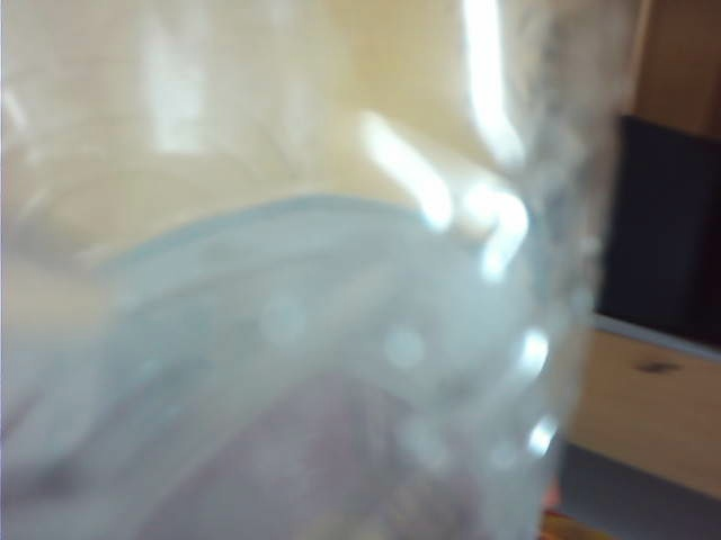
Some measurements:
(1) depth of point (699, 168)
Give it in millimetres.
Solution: 1011 mm.
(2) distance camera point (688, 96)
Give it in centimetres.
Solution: Depth: 130.9 cm.
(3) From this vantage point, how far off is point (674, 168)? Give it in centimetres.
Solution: 101.5 cm or so.
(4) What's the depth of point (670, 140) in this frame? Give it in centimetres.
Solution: 104.2 cm, roughly.
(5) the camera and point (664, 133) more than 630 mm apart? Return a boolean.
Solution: true
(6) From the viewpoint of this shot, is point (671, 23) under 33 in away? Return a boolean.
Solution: false
